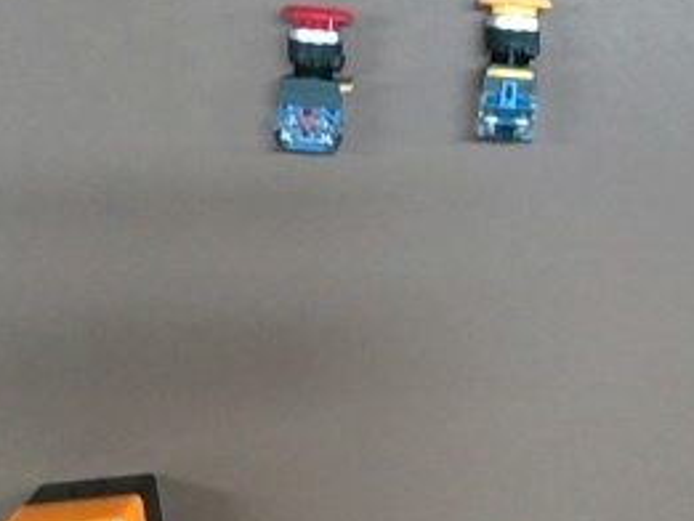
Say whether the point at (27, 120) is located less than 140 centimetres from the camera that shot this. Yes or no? yes
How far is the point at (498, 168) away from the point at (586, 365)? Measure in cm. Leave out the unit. 12.4
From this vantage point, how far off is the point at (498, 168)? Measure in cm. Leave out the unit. 56.8
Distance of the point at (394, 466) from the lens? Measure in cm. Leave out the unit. 60.7
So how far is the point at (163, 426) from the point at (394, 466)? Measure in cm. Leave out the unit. 13.7
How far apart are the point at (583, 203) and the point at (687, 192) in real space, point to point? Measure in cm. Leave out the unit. 5.8
